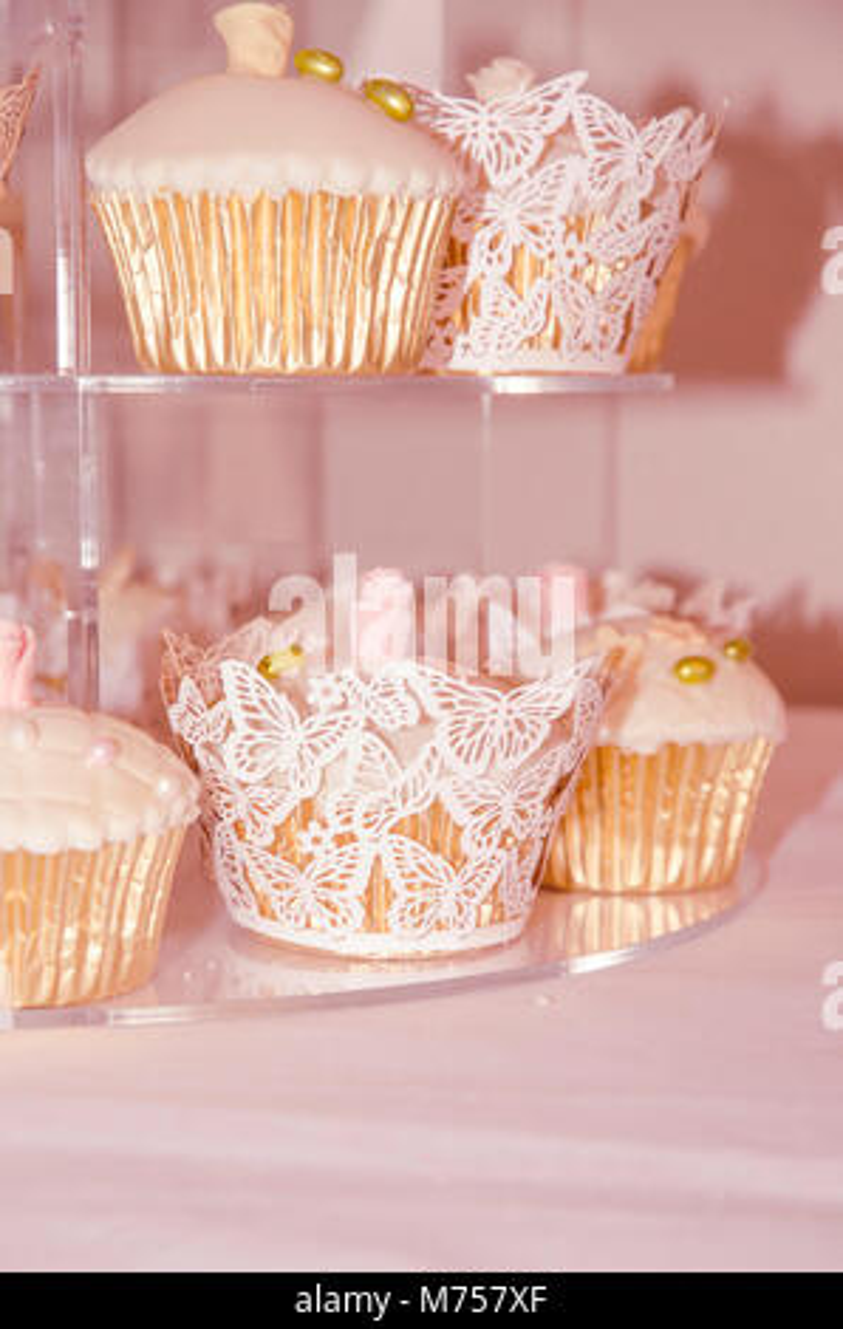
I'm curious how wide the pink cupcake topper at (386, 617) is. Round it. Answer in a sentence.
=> It's about 1 cm across.
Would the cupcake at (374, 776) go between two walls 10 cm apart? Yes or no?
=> Yes
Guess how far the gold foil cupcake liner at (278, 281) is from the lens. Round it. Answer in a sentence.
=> Its depth is about 58 cm.
